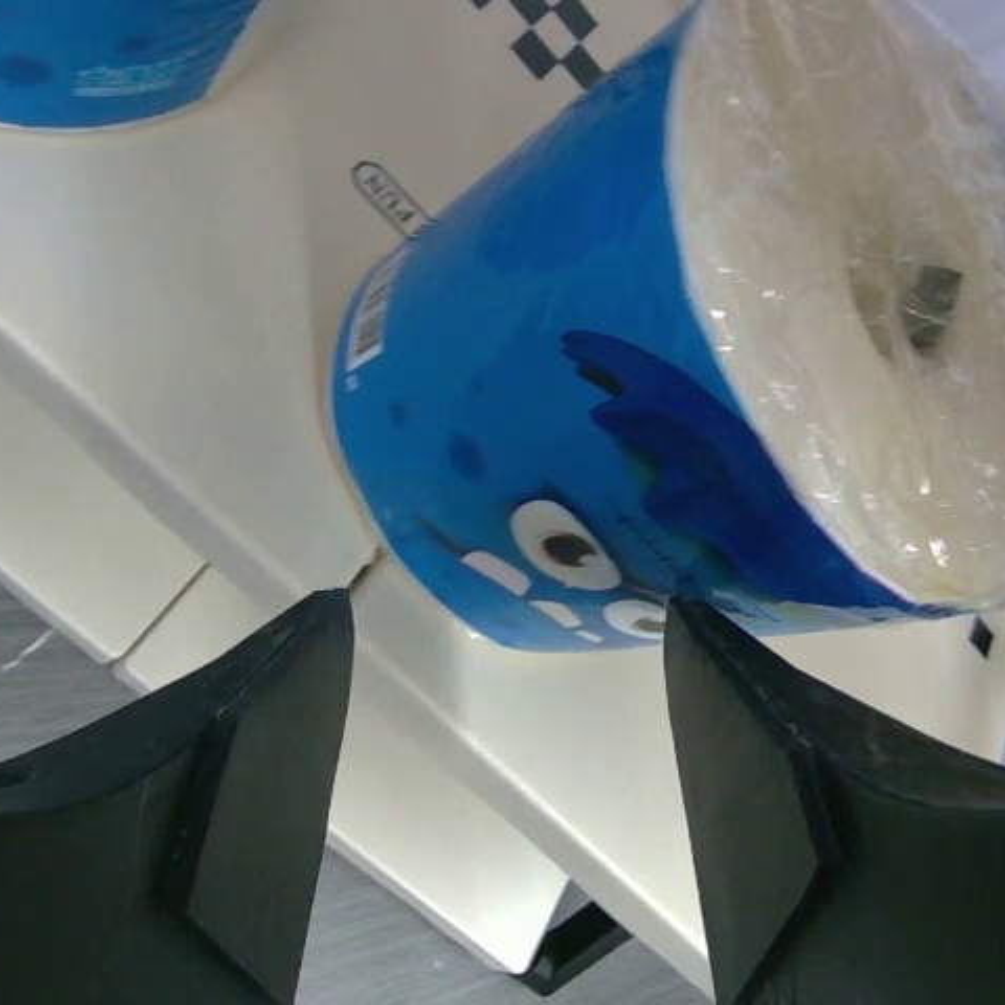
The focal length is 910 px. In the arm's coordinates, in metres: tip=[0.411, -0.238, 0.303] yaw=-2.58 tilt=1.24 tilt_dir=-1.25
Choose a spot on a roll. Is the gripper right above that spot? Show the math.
Roll: pixel (702, 386)
Spot straight below the gripper: (367, 648)
Error right in the image: about -0.004 m
Error up in the image: about 0.022 m
Image right, in the arm's axes = (cos(yaw), sin(yaw)) = (cos(-2.58), sin(-2.58)) = (-0.846, -0.533)
Image up, in the arm's axes = (-sin(yaw), cos(yaw)) = (0.533, -0.846)
Move = error right * image right + error up * image up = -0.004 * (-0.846, -0.533) + 0.022 * (0.533, -0.846) = (0.015, -0.016) m
New position = tip + move = (0.411, -0.238) + (0.015, -0.016) = (0.426, -0.254) m
Distance to move = sqrt(0.015^2 + (-0.016)^2) = 0.022 m
Lined up (within 0.02 m)? 0.022 >= 0.02, so no
